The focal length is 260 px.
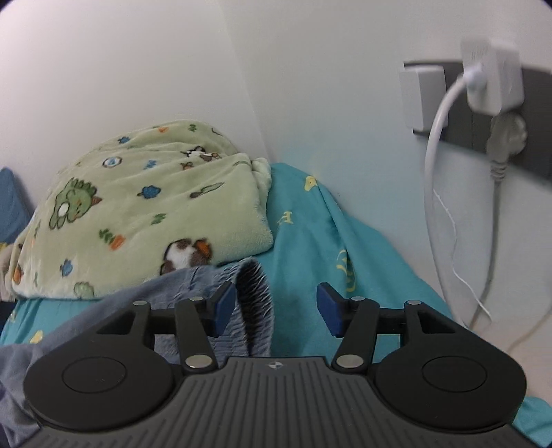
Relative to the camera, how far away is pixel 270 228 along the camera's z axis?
44.6 cm

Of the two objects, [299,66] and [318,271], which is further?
[299,66]

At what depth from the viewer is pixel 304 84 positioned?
44.6 cm

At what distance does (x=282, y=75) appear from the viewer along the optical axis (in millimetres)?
531

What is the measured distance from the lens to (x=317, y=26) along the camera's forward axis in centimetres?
30.1

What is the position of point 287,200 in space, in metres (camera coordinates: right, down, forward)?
(0.023, -0.050, 0.549)

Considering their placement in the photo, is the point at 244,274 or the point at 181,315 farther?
the point at 244,274

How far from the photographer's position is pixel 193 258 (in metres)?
0.39

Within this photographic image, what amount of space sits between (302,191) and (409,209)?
0.32 m

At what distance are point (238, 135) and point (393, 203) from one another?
86.8 centimetres

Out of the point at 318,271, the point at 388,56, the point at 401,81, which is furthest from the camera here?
the point at 318,271

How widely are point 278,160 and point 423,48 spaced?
0.78 m

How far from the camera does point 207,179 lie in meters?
0.59

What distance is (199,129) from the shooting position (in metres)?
0.91

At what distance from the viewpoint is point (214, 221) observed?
0.41m

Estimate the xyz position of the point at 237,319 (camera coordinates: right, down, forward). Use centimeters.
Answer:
(-3.4, 8.3, 21.1)

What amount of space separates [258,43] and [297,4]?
0.30 metres

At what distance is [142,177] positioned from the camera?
591 millimetres

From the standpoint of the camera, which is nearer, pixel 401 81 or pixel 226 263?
pixel 401 81

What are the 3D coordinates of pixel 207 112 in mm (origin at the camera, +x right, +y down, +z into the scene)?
(-293, -468, 975)

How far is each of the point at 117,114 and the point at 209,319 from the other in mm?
1126

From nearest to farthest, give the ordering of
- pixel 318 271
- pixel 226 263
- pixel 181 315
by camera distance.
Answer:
1. pixel 181 315
2. pixel 318 271
3. pixel 226 263
